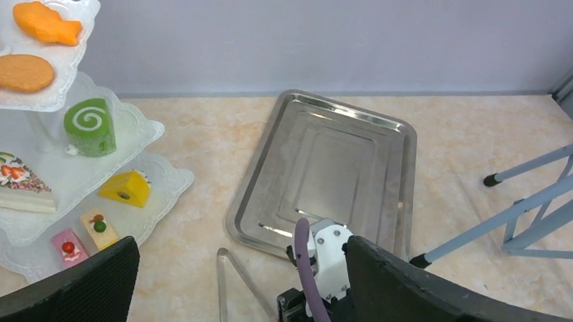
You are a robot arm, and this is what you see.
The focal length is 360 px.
Operator: How do I get the yellow wedge located at (125, 187) to the location of the pink slice located at (69, 247)? Answer in camera directions: left/right, up/down, forward/back. In inches, please.
Robot: 1.9 inches left; 2.9 inches down; 2.4 inches back.
Operator: Is the measured width of the green swirl roll above 1 inch? (yes/no)
Robot: Yes.
Operator: Which 3D move takes the yellow wedge located at (125, 187) to the stand located at (144, 135), stated as camera left/right, up/down and forward/back distances? In inches, please.
Robot: 1.8 inches right; 2.3 inches up; 2.8 inches back.
Operator: To be placed on the green swirl roll, does the pink slice have to go down or up in the frame?
Robot: Up.
